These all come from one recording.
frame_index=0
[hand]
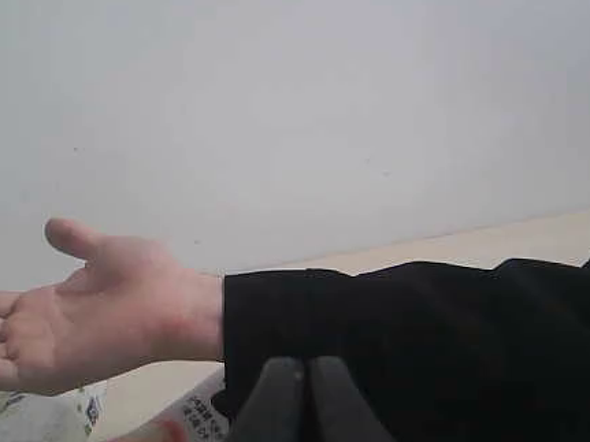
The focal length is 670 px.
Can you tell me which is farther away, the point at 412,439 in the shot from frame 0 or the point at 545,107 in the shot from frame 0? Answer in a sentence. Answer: Between the point at 412,439 in the shot from frame 0 and the point at 545,107 in the shot from frame 0, the object deeper in the scene is the point at 545,107 in the shot from frame 0.
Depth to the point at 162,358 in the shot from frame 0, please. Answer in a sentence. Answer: In camera coordinates, the point at 162,358 in the shot from frame 0 has a depth of 316 mm.
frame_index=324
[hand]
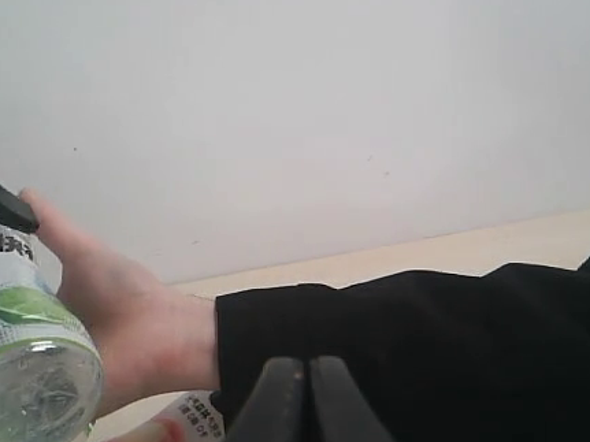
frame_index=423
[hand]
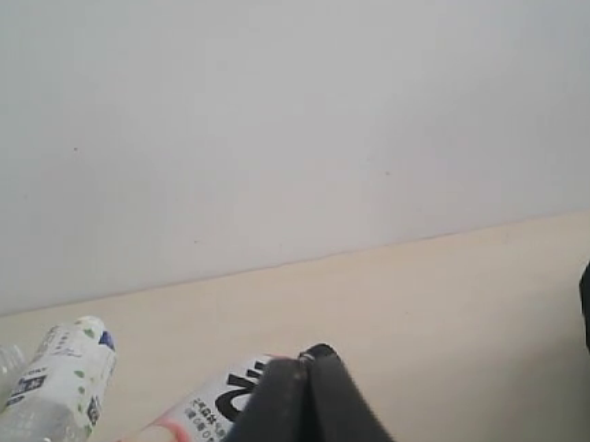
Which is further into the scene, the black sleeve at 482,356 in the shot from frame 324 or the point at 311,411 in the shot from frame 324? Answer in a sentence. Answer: Of the pair the black sleeve at 482,356 in the shot from frame 324 and the point at 311,411 in the shot from frame 324, the one farther out is the black sleeve at 482,356 in the shot from frame 324.
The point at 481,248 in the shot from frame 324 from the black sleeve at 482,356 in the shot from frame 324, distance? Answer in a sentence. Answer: The straight-line distance between the point at 481,248 in the shot from frame 324 and the black sleeve at 482,356 in the shot from frame 324 is 354 mm.
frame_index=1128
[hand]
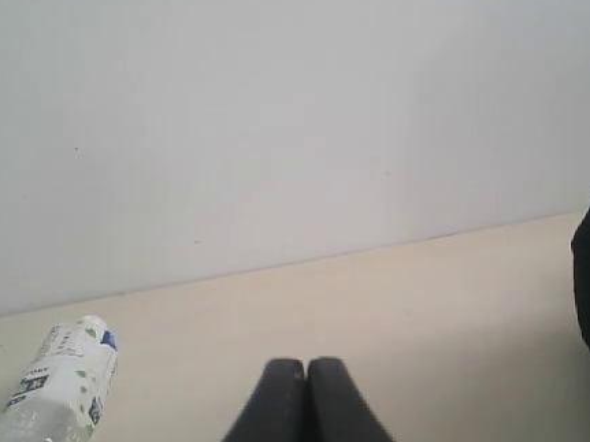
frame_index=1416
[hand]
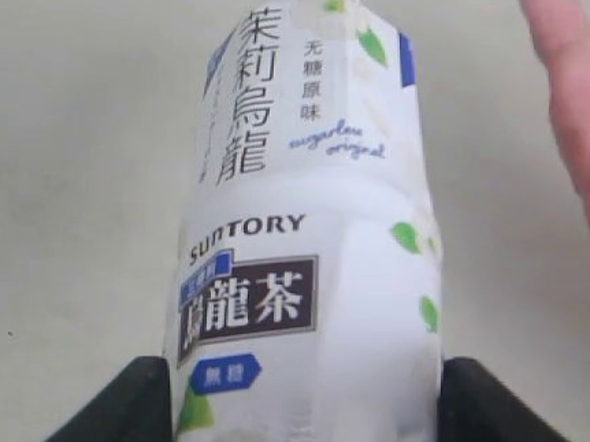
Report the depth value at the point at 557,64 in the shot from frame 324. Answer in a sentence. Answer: The distance from the camera to the point at 557,64 in the shot from frame 324 is 632 mm.
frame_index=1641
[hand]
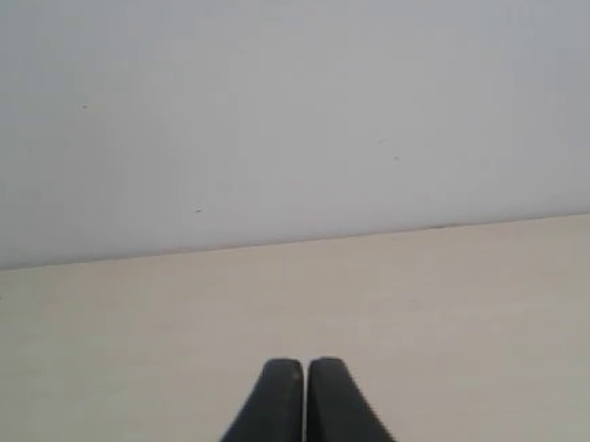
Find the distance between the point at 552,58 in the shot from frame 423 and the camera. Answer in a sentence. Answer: The point at 552,58 in the shot from frame 423 lies at roughly 628 mm from the camera.
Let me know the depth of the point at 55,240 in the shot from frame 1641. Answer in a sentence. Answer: Relative to the camera, the point at 55,240 in the shot from frame 1641 sits at a depth of 685 mm.
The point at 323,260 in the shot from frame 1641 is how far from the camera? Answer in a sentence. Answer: In camera coordinates, the point at 323,260 in the shot from frame 1641 has a depth of 635 mm.
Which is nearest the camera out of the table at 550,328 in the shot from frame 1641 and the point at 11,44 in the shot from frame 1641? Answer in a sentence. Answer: Measured from the camera, the closer of the table at 550,328 in the shot from frame 1641 and the point at 11,44 in the shot from frame 1641 is the table at 550,328 in the shot from frame 1641.
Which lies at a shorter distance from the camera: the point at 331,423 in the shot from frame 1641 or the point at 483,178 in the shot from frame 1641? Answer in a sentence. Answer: Between the point at 483,178 in the shot from frame 1641 and the point at 331,423 in the shot from frame 1641, the nearer to the camera turns out to be the point at 331,423 in the shot from frame 1641.
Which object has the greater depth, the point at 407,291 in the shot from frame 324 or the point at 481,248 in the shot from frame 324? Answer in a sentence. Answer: Ranking the point at 407,291 in the shot from frame 324 and the point at 481,248 in the shot from frame 324 by depth, the farther comes out as the point at 481,248 in the shot from frame 324.
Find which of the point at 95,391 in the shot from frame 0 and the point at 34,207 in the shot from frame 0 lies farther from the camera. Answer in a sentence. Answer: From the camera's viewpoint, the farther of the point at 95,391 in the shot from frame 0 and the point at 34,207 in the shot from frame 0 is the point at 34,207 in the shot from frame 0.
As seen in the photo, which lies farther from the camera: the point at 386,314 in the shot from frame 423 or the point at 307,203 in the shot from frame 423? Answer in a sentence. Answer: Given the point at 386,314 in the shot from frame 423 and the point at 307,203 in the shot from frame 423, the farther one from the lens is the point at 307,203 in the shot from frame 423.
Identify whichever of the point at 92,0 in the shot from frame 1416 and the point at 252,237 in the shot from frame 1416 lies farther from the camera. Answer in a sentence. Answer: Between the point at 92,0 in the shot from frame 1416 and the point at 252,237 in the shot from frame 1416, the object deeper in the scene is the point at 92,0 in the shot from frame 1416.
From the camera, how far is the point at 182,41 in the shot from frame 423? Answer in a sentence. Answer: The z-distance from the camera to the point at 182,41 in the shot from frame 423 is 593 mm.
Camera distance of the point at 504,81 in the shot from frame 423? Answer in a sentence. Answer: Looking through the camera, the point at 504,81 in the shot from frame 423 is about 633 mm away.
